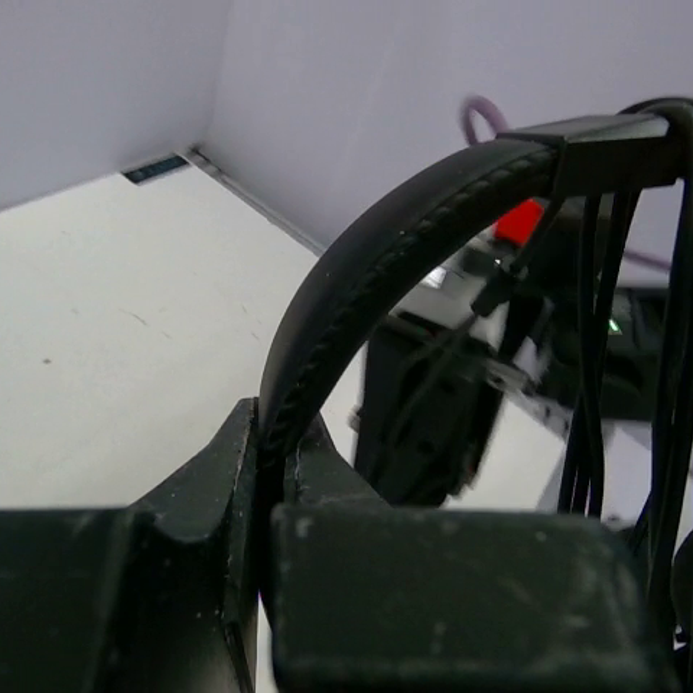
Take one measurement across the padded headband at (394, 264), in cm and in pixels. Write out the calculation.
Physical size ≈ 6.7 cm
Endpoints: (259, 401), (518, 140)
Size in pixels = sqrt((518 - 259)^2 + (401 - 140)^2) = 368 px
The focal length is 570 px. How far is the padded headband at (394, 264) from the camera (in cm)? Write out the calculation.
Depth = focal length * physical size / size in pixels = 570 * 6.7 / 368 = 10.4 cm
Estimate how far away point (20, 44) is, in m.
0.56
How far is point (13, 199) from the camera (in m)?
0.68
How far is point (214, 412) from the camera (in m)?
0.60
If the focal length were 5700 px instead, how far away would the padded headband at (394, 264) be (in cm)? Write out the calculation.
Depth = focal length * physical size / size in pixels = 5700 * 6.7 / 368 = 103.8 cm
